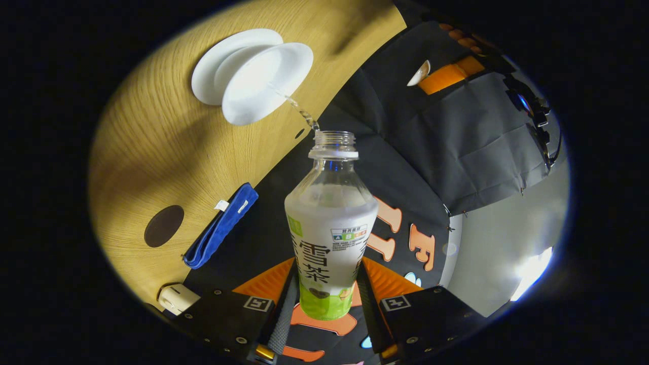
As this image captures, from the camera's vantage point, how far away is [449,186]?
106.2 centimetres

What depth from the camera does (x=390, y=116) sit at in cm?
78.2

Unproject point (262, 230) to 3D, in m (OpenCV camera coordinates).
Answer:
(-0.221, 0.173, 0.521)

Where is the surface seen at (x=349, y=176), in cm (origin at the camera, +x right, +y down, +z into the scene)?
(1.3, -0.7, 9.1)

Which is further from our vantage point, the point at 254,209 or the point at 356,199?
the point at 254,209

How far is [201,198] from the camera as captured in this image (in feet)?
0.80

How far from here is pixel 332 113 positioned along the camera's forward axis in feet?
2.56

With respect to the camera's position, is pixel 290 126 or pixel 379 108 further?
pixel 379 108

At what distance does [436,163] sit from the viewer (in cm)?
92.6

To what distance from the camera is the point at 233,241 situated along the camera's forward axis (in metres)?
0.47

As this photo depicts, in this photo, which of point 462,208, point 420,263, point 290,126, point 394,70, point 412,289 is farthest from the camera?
point 462,208

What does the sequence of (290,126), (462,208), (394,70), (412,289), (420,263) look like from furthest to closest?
(462,208) → (420,263) → (394,70) → (290,126) → (412,289)

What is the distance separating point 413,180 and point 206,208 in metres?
1.16

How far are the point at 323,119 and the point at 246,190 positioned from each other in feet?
1.85

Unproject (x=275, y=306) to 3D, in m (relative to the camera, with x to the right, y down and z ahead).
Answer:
(-0.028, 0.075, 0.063)

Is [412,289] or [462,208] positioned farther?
[462,208]

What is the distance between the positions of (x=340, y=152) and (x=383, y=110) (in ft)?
2.87

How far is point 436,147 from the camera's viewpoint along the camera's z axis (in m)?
0.84

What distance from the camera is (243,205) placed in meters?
0.47

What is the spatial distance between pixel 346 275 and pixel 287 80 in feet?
0.65

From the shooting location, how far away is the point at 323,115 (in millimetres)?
775

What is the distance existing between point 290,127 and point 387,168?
2.227ft

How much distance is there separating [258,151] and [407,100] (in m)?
0.87
